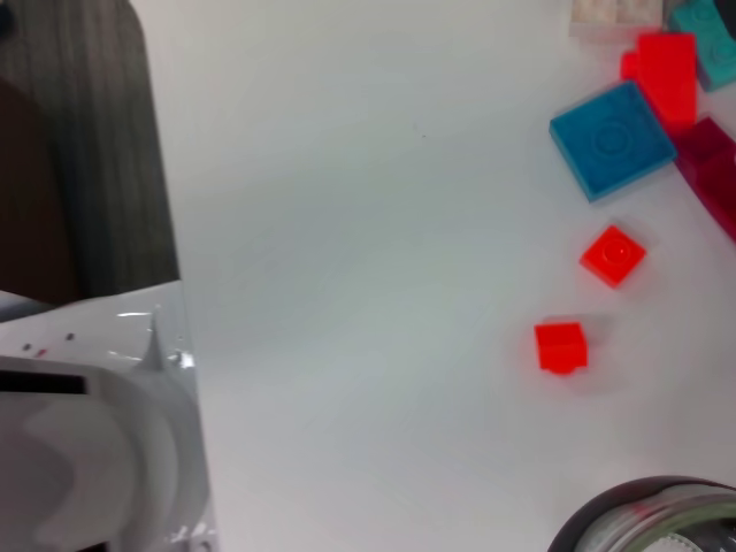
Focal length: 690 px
(1) From where this photo was taken, how far away is the small red blocks at 561,346? Roughly is fine.
Solution: 23cm
